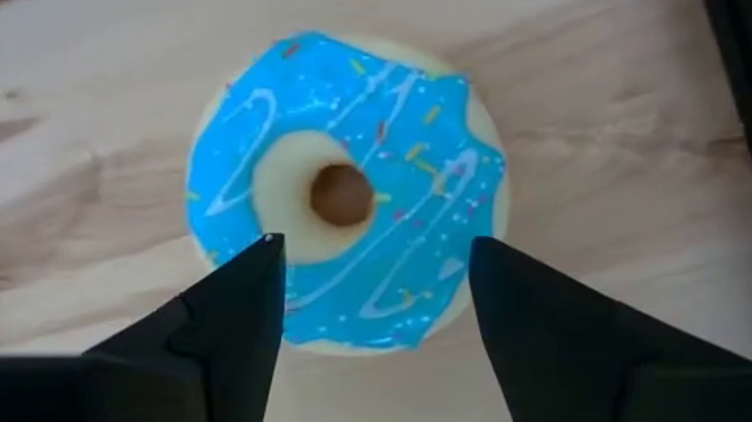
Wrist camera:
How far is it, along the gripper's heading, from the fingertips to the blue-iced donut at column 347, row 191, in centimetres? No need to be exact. 3
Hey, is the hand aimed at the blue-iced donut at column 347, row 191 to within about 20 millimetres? yep
